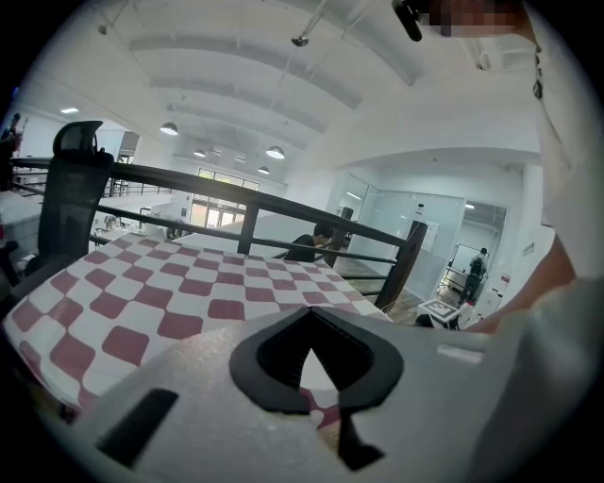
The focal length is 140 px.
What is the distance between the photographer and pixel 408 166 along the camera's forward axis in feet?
10.051

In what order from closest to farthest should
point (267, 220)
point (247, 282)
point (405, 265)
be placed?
point (247, 282) < point (405, 265) < point (267, 220)

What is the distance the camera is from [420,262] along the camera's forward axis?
295.7cm

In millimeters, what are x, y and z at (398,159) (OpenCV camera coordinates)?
(1485, -1301, 1878)

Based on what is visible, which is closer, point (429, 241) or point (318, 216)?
point (318, 216)

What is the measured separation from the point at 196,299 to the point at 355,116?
412.2cm

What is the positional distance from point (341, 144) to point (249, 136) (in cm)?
387.8

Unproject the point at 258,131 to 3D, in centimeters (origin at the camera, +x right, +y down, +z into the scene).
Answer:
(-175.5, -399.1, 432.1)

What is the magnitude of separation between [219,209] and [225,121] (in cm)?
398.6

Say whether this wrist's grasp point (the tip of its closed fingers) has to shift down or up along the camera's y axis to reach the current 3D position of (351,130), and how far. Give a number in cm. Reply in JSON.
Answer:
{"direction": "up", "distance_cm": 259.0}

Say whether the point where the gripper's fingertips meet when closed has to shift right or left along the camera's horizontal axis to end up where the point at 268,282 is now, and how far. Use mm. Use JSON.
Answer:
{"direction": "left", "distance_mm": 140}

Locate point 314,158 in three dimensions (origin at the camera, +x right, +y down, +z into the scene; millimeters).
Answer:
(273, -2659, 4204)

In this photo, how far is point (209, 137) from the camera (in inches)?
184.16

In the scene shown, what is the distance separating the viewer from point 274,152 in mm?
3566

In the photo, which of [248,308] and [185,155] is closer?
[248,308]

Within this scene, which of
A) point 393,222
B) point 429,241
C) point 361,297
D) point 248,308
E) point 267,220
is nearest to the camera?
point 248,308

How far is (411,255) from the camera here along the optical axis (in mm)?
1462

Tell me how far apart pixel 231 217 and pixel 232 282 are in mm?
7309

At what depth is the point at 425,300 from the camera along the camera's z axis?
2639mm

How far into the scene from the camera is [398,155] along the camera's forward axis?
1736 mm

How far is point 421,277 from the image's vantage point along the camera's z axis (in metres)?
2.861

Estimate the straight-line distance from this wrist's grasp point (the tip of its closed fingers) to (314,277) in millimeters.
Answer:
536

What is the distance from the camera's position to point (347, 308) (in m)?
0.463

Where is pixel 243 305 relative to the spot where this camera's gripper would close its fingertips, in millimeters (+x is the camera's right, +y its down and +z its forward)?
(-173, 116, 227)

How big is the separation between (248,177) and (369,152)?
18.923 feet

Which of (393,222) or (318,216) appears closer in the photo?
(318,216)

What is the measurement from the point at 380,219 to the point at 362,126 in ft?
9.067
